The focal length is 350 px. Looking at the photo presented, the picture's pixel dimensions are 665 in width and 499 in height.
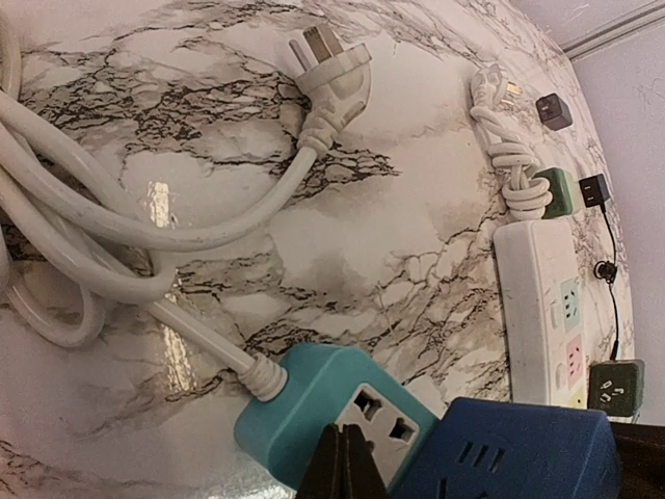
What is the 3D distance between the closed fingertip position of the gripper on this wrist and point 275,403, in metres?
0.023

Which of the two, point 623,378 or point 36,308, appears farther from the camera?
point 623,378

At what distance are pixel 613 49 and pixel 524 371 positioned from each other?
0.680 meters

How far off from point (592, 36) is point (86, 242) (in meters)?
0.796

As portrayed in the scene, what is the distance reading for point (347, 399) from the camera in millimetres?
100

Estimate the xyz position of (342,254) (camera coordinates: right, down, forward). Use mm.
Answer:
(1, -1, 147)

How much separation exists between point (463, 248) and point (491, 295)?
0.123ft

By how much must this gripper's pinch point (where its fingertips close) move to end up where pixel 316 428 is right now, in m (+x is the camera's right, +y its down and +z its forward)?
(-0.008, -0.003, 0.000)

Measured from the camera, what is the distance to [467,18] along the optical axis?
0.883 ft

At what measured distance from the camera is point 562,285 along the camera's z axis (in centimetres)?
20.3

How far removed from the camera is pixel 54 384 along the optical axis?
3.16 inches

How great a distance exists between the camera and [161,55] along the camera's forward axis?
0.376ft

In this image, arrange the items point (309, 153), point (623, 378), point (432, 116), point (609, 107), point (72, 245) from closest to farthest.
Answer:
point (72, 245), point (309, 153), point (432, 116), point (623, 378), point (609, 107)

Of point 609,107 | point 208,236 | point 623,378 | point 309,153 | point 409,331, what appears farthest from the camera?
point 609,107

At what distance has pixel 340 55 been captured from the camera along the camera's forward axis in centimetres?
12.5

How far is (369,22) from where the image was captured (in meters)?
0.186

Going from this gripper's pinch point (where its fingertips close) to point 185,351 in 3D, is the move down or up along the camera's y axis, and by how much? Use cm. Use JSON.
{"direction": "up", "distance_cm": 2.1}

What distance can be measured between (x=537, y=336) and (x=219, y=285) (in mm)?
178

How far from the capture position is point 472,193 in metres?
0.207

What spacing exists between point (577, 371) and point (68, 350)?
0.952 ft

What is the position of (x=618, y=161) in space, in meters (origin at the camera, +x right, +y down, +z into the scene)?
(0.508, -0.172, 0.482)

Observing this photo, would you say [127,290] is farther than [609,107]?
No

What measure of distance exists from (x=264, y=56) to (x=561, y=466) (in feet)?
0.622

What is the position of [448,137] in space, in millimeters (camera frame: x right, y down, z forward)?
(68, -74, 204)

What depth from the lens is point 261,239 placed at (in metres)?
0.129

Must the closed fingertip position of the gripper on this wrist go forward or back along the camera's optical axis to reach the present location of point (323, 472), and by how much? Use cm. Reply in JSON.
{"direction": "back", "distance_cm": 2.5}

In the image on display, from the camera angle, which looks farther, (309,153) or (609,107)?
(609,107)
